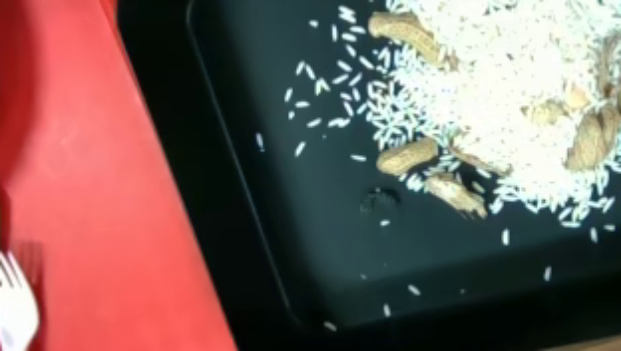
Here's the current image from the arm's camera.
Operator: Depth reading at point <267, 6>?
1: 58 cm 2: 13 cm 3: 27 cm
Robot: 3
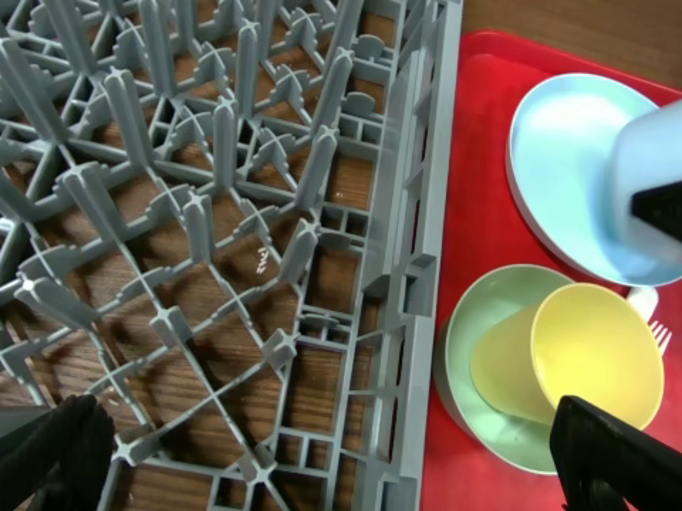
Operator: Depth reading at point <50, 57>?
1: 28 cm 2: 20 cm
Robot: 1
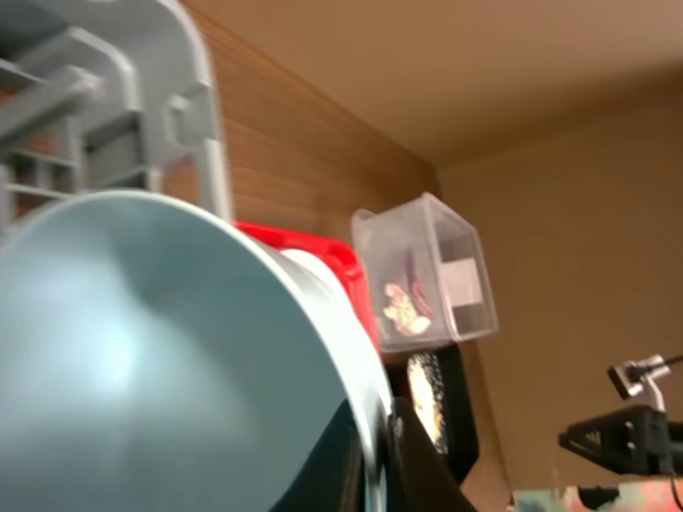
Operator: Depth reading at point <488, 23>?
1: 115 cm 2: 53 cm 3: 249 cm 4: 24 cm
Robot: 2
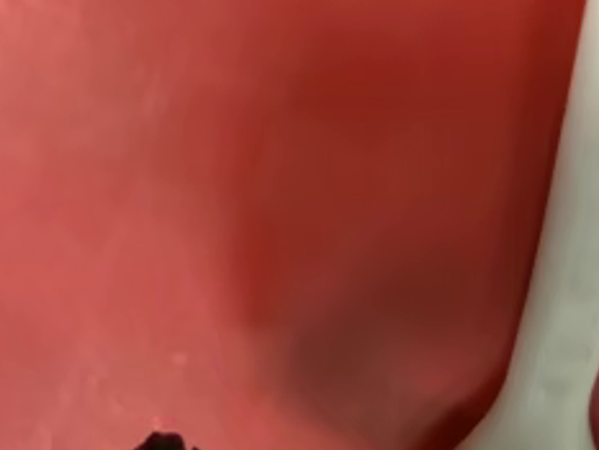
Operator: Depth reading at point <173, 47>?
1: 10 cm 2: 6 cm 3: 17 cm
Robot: 1
